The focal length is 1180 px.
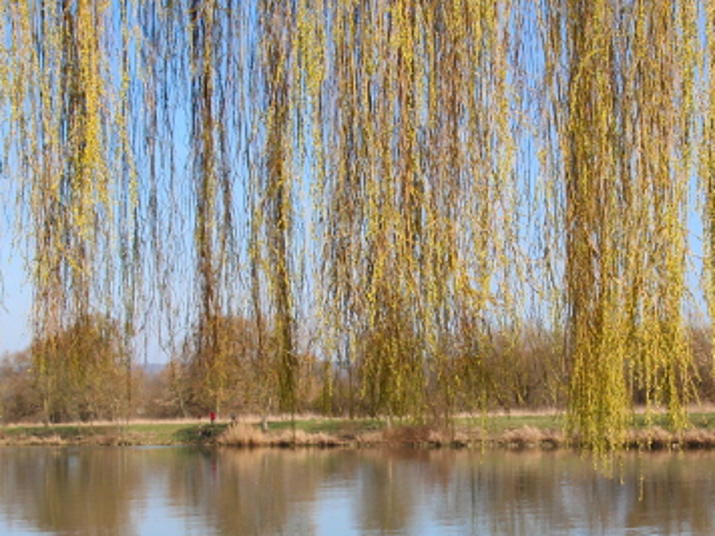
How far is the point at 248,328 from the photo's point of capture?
3.47 metres

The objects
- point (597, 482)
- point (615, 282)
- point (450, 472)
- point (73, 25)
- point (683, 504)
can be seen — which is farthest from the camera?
point (450, 472)

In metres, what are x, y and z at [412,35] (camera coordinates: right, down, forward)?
(0.15, -0.60, 3.14)

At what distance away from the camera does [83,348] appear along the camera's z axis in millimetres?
3642

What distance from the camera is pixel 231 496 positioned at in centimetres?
2857

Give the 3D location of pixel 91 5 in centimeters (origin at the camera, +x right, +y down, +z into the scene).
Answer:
(-73, -72, 350)

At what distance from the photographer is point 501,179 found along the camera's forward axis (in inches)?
123

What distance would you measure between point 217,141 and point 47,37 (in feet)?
1.79

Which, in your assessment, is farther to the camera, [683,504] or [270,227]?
[683,504]

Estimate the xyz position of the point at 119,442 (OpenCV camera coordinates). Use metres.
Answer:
(-9.74, 7.26, 49.60)

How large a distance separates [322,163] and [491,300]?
586mm

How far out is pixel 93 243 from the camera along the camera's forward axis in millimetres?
3504

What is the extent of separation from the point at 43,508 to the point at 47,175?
25.3 m

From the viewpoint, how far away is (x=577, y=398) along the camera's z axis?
10.00 ft

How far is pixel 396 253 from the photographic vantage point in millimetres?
2996

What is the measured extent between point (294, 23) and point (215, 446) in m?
39.6

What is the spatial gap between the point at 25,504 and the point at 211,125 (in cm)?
2651

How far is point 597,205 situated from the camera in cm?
311

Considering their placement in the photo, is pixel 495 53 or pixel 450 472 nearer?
pixel 495 53

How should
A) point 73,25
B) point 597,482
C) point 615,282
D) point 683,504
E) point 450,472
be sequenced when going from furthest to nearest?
1. point 450,472
2. point 597,482
3. point 683,504
4. point 73,25
5. point 615,282

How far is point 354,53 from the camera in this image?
322 cm

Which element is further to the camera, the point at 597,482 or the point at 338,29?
the point at 597,482

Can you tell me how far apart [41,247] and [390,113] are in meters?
1.12
